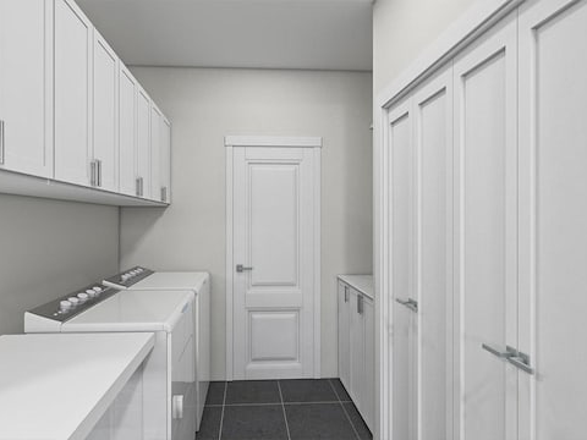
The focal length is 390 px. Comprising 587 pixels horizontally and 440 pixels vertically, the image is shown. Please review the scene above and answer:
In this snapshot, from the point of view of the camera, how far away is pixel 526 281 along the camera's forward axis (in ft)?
3.55

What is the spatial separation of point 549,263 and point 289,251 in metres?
2.40

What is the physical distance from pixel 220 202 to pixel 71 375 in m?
2.27

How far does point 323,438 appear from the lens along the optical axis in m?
2.42

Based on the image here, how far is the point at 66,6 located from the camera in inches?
52.4

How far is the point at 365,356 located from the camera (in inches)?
102

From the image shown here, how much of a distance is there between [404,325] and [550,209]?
3.50 feet

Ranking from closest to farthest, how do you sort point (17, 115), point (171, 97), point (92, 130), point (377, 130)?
point (17, 115) → point (92, 130) → point (377, 130) → point (171, 97)

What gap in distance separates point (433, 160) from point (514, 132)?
51 centimetres

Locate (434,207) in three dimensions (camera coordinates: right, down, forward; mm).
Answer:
(561, -52, 1612)

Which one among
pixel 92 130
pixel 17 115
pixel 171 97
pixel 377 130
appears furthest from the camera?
pixel 171 97

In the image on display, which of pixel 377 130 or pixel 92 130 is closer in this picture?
pixel 92 130

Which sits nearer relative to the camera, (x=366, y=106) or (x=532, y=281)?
(x=532, y=281)

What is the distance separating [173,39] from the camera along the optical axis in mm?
2686

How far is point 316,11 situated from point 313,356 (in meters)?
2.60

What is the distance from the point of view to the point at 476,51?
132 cm

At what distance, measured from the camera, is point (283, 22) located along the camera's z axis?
251 cm

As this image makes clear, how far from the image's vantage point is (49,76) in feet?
3.98

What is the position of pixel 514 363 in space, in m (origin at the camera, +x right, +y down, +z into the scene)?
(0.59, 0.39, 1.10)

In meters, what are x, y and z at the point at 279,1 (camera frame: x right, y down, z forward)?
(-0.09, -1.28, 2.27)

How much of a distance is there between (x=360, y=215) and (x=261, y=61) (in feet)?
4.97

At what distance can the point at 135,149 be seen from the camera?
2.16m
